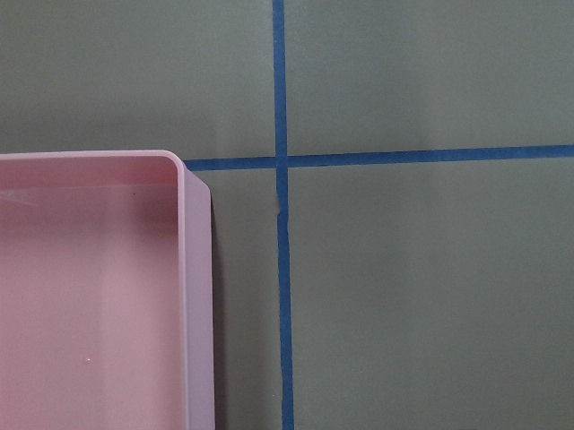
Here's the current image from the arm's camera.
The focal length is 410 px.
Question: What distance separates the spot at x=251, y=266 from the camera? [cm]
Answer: About 37 centimetres from the camera.

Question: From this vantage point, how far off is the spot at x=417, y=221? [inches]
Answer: 14 inches, roughly.

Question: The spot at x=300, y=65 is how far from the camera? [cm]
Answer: The depth is 37 centimetres.

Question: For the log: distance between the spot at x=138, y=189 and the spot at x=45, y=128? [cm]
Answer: Straight line: 11 centimetres.

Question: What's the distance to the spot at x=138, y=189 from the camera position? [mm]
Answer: 371 millimetres or so.

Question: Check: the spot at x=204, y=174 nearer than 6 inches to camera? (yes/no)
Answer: no

